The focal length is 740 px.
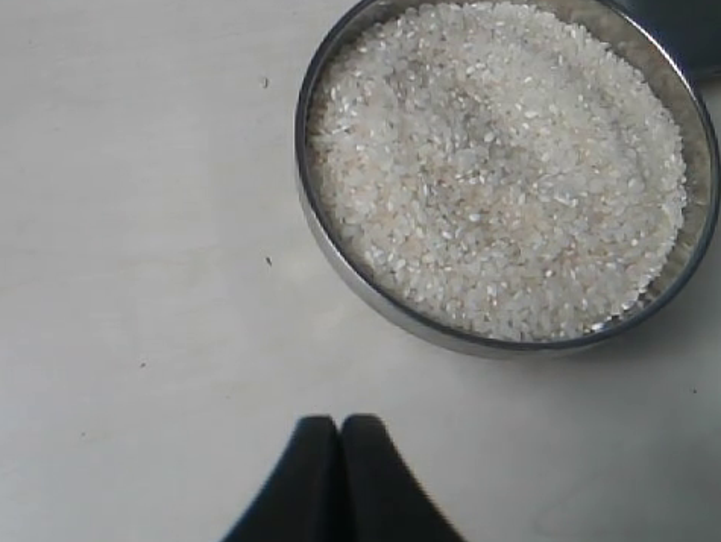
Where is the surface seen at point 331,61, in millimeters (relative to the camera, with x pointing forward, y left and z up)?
(251, 10, 70)

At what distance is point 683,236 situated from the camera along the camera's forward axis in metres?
0.25

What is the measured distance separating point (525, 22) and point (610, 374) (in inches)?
5.30

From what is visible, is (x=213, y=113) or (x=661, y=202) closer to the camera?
(x=661, y=202)

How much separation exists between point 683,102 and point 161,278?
0.643 ft

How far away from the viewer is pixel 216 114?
30.4 cm

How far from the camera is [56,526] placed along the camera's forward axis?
0.25m

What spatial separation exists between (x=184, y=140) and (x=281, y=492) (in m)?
0.23

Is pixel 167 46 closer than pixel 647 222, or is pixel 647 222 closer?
pixel 647 222

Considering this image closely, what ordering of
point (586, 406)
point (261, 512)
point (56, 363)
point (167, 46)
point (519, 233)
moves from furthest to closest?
point (167, 46) > point (586, 406) > point (56, 363) > point (519, 233) > point (261, 512)

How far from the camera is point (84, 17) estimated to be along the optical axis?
0.31 meters

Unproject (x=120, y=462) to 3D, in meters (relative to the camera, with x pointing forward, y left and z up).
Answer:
(0.255, 0.083, -0.066)

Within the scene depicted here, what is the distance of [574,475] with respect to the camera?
0.28 m

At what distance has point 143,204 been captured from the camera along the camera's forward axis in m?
0.29

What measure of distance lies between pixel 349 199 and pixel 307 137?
2.5cm

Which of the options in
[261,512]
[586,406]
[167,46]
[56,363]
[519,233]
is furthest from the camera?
[167,46]

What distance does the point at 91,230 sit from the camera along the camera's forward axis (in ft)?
0.92

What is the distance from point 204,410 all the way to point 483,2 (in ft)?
0.58

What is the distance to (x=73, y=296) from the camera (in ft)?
0.89

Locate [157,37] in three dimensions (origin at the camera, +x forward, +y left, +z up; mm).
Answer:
(312, 85, 98)

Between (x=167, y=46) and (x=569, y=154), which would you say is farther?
(x=167, y=46)

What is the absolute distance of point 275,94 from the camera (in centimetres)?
31.1

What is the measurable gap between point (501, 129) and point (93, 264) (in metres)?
0.16
